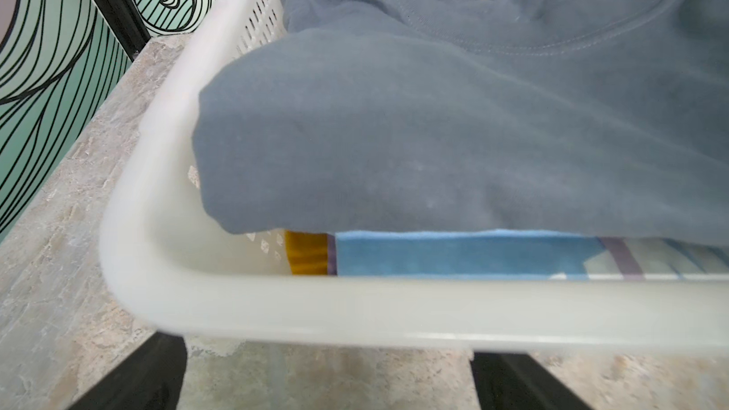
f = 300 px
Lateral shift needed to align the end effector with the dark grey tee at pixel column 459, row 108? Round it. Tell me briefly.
0.05 metres to the right, roughly.
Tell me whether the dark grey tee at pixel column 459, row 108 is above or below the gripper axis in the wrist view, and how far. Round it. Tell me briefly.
That's 0.06 metres up, gripper frame.
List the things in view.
A white basket, a grey-blue garment, blue and mustard patterned fabric, a mottled surface, a green panel with black lines, and two dark gripper fingers.
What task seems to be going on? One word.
Laundry
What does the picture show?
A white plastic basket holding a grey-blue garment and other colourful fabric sits on a mottled stone-like surface, with dark gripper tips at the bottom edge.
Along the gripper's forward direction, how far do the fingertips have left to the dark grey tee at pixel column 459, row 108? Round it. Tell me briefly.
The dark grey tee at pixel column 459, row 108 is 0.05 metres ahead.
